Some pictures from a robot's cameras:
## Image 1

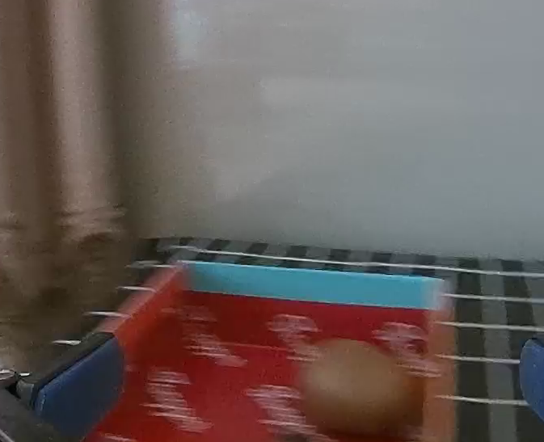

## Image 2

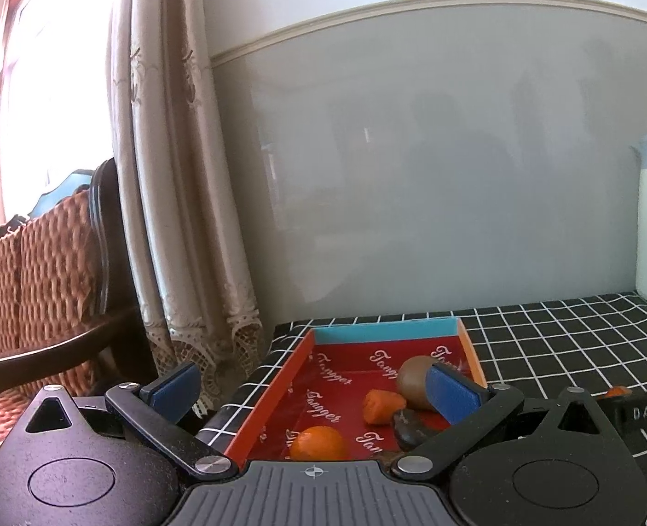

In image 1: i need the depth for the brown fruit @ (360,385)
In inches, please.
11.1
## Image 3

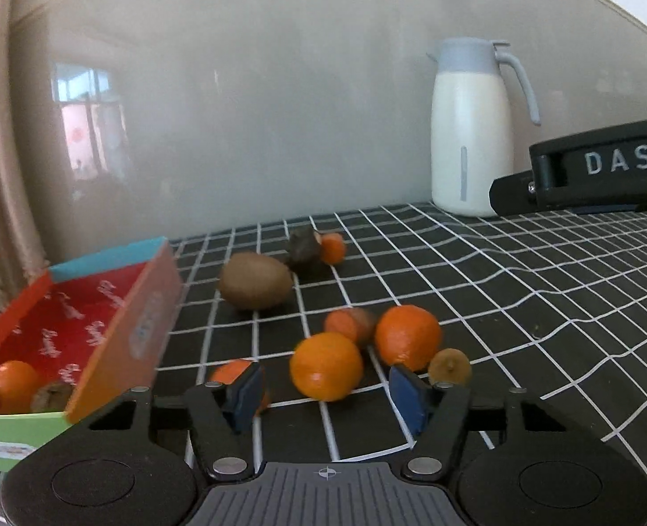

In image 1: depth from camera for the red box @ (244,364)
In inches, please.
14.6
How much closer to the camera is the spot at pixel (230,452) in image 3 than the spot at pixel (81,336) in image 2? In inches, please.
15.7
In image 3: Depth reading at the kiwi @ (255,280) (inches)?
10.0
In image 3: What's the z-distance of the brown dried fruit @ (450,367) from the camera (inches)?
6.4
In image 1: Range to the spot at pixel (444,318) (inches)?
12.2
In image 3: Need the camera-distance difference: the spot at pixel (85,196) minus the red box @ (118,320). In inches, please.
11.6
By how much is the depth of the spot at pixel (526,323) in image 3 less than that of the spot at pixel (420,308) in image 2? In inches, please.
13.7
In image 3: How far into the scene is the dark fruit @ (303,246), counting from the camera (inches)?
12.4
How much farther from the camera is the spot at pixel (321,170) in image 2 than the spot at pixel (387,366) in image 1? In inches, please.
11.4
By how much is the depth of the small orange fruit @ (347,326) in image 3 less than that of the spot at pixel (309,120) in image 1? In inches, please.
14.5
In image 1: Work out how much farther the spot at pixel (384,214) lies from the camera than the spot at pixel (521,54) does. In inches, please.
3.2
